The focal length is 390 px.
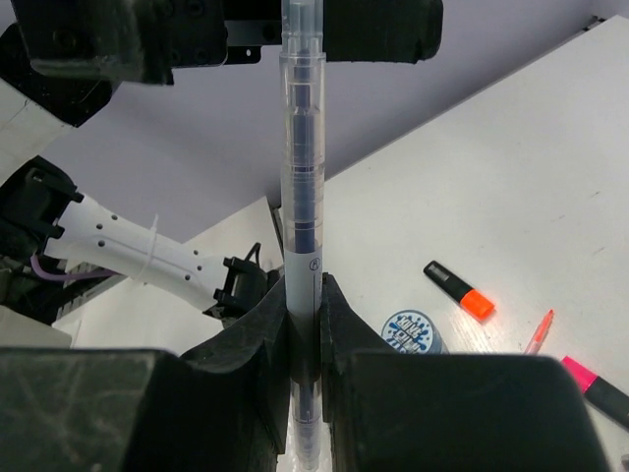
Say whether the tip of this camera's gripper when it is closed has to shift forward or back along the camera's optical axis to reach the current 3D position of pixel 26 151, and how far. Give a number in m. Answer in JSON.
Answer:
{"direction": "forward", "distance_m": 0.142}

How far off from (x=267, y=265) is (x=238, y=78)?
318 mm

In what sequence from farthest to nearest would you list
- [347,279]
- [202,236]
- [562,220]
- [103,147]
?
[202,236]
[103,147]
[347,279]
[562,220]

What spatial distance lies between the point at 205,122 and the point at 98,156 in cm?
19.2

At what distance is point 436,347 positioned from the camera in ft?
1.392

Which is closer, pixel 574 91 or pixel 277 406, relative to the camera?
pixel 277 406

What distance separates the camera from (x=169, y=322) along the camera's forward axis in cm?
72.3

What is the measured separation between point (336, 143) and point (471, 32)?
30.7cm

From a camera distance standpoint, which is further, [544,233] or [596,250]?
[544,233]

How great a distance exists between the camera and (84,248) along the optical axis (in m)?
0.410

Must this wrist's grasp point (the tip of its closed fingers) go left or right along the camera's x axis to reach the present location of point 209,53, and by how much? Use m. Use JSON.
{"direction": "left", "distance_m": 0.035}

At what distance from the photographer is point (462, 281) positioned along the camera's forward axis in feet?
1.649

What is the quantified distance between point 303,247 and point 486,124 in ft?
2.123

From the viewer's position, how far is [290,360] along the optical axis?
0.116 m

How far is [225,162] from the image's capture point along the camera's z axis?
72.5 centimetres

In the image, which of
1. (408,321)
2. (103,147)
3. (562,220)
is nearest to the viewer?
(408,321)

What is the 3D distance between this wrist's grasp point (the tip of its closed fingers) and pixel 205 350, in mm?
75

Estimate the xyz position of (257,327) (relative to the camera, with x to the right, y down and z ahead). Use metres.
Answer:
(-0.015, 0.022, 0.091)

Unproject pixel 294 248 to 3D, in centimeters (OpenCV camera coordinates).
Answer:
(-0.8, 0.4, 10.4)

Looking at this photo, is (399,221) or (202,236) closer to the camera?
(399,221)

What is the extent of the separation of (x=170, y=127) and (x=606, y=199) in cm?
65.9

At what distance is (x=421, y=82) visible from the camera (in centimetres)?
71.9

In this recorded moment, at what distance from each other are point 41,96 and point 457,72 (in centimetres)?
68.6

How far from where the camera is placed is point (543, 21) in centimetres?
70.1

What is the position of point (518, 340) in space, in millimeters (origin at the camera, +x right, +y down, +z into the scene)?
(227, 125, 445)

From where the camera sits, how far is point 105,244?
0.419 metres

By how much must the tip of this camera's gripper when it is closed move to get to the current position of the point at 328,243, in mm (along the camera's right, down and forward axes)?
(16, -1, 513)
